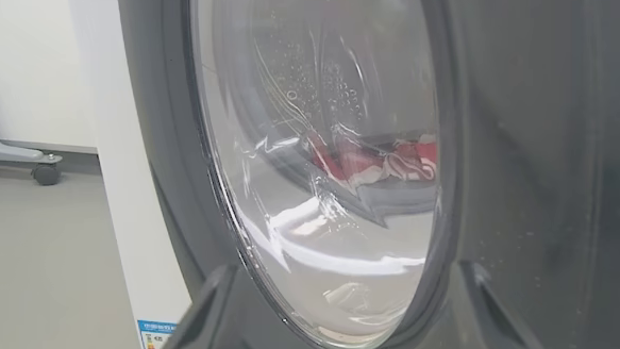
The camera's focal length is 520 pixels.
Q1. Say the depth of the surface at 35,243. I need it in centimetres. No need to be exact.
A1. 81 cm

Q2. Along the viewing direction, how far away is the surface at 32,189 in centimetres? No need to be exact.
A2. 97 cm

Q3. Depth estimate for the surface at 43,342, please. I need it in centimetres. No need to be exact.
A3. 63 cm

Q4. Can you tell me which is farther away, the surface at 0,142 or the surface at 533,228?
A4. The surface at 0,142

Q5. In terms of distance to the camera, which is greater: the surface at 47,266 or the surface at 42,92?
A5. The surface at 42,92

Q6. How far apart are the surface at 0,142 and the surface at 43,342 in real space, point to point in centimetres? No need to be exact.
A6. 62 cm

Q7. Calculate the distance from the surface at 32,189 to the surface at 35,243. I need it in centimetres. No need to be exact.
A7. 19 cm

